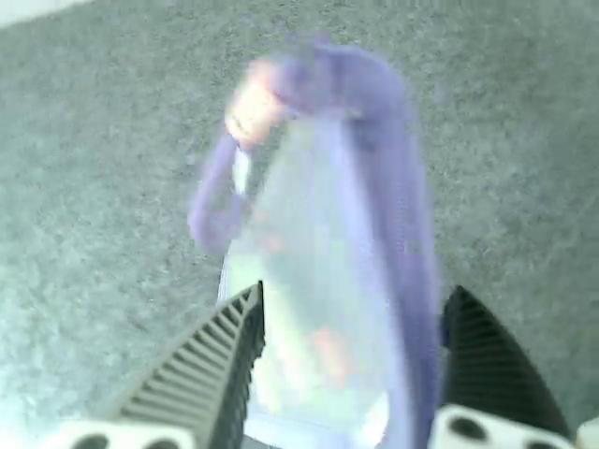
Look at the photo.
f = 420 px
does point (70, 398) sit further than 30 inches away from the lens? No.
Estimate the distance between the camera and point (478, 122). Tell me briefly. Depth: 14.5 inches.
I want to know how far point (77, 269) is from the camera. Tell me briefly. Maybe 12.3 inches.
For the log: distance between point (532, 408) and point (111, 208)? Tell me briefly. Estimated: 12.5 inches.
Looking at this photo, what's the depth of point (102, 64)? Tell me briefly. 15.1 inches.
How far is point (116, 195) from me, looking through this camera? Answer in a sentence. It's about 13.2 inches away.
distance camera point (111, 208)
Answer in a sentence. The camera is 13.0 inches from point (111, 208).
